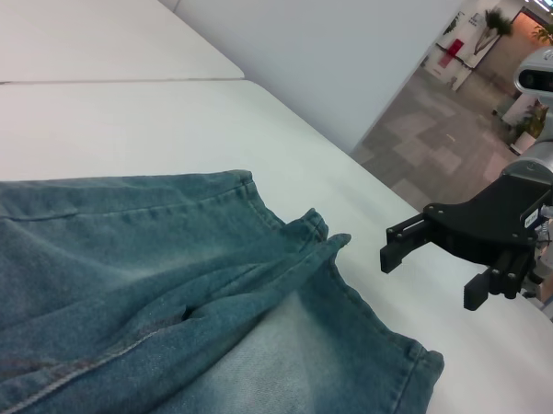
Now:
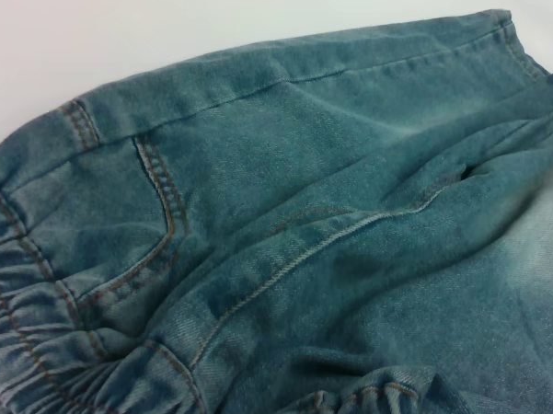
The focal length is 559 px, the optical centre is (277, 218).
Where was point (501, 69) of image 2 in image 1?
[242, 221]
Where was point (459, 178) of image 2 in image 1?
[179, 319]
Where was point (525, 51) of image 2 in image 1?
[266, 206]
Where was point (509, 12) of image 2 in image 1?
[250, 172]
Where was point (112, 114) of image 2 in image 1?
out of view
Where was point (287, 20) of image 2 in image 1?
[21, 165]
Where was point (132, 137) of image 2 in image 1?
out of view
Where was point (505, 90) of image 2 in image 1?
[245, 239]
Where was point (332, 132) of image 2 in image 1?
[49, 274]
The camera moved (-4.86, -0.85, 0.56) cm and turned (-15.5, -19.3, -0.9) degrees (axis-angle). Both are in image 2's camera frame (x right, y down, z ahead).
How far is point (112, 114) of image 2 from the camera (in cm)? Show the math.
In image 1: out of view, so can't triangulate
Depth ≈ 26.7 cm
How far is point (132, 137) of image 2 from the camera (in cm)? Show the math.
In image 1: out of view, so can't triangulate
Depth ≈ 27.0 cm
